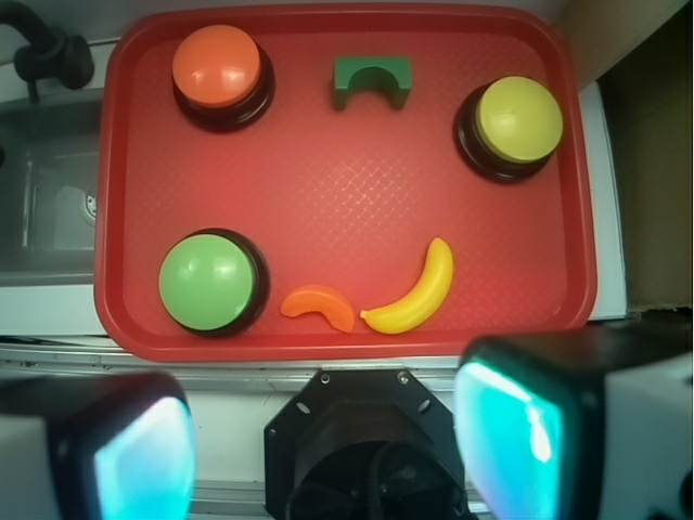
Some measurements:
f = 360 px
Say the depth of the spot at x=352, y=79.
It's roughly 28 cm from the lens.

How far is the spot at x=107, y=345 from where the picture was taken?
I'd estimate 28 cm.

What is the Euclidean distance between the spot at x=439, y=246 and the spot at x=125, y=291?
That's roughly 26 cm.

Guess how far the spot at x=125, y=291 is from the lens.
It's about 28 cm away.

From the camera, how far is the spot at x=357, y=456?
Its depth is about 19 cm.

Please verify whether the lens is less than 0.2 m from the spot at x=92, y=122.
no

